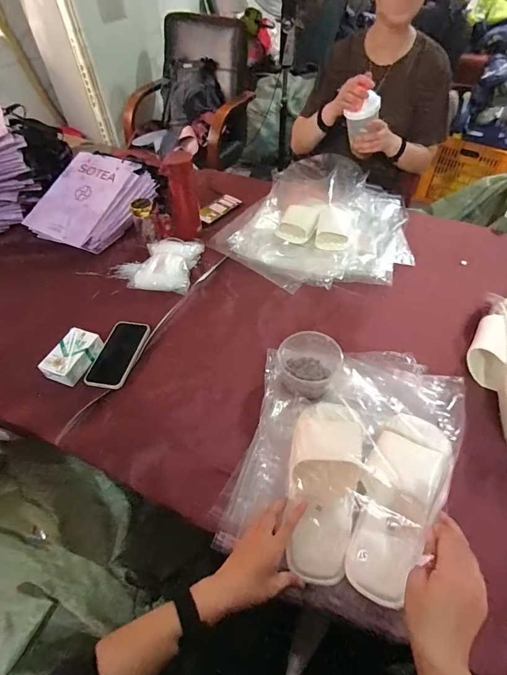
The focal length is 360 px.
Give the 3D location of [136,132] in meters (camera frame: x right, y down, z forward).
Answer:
(-0.589, -1.036, 1.800)

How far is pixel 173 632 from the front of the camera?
1.279ft

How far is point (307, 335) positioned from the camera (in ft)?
2.164

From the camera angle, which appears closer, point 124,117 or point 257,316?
point 257,316

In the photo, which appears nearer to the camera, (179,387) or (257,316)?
(179,387)

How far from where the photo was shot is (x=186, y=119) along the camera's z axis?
169.7 centimetres

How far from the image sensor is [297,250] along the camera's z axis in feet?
3.009

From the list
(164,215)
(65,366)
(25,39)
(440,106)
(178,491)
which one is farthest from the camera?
(25,39)

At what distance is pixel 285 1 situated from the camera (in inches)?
62.10

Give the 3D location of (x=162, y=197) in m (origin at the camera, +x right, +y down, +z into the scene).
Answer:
(-0.269, -0.415, 1.056)

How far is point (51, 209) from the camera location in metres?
0.935

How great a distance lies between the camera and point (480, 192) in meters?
1.206

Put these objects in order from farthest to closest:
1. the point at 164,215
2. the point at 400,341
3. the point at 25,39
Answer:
the point at 25,39, the point at 164,215, the point at 400,341

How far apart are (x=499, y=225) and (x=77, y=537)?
46.61 inches

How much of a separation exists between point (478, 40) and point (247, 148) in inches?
53.25

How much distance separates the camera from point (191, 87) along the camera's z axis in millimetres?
1561

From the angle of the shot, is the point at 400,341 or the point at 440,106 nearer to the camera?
the point at 400,341

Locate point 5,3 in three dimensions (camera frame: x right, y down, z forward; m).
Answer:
(-1.032, -1.390, 1.483)

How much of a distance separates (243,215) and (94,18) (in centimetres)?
124.4

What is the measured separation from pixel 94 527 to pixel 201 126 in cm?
160.2

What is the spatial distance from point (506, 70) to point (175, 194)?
5.629 feet

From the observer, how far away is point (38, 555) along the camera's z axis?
1.602 ft

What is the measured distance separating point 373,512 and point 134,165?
0.979 metres
